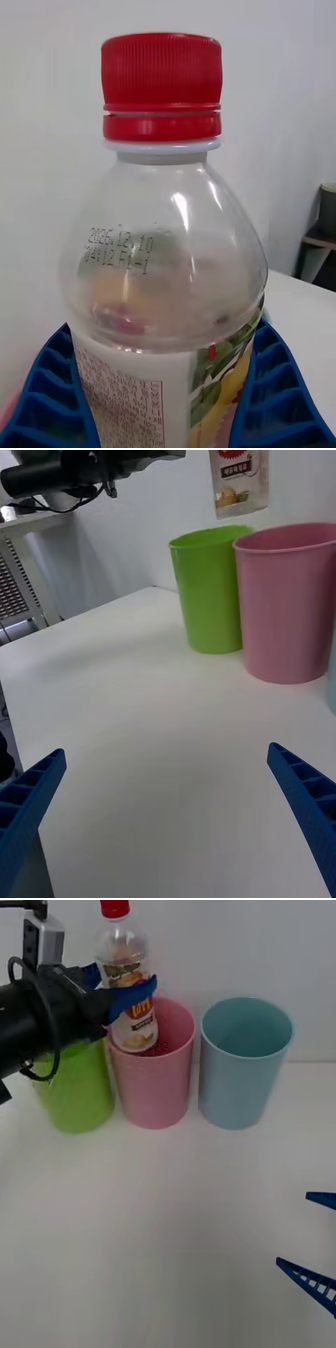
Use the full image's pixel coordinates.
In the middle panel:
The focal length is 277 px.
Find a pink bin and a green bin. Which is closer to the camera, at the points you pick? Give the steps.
Pink bin: pixel (290, 604), depth: about 37.1 cm
Green bin: pixel (208, 590), depth: about 48.9 cm
Comparison: 37.1 < 48.9
Closer to the camera: pink bin
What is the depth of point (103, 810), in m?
0.334
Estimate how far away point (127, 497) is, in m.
0.914
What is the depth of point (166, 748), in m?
0.395
